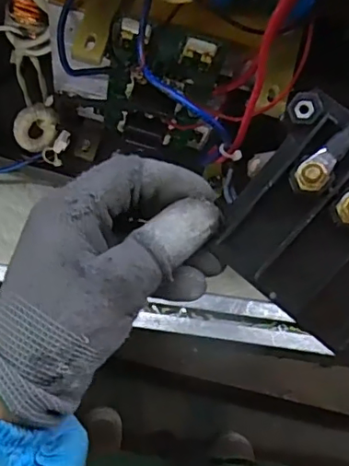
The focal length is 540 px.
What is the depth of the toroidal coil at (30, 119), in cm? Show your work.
Edge pixels: (36, 103), (36, 153)
Real span ≈ 4.5 cm
Span in pixels = 153 - 103 = 50 px
Depth = focal length * real span / span in pixels = 540 * 4.5 / 50 = 48.6 cm
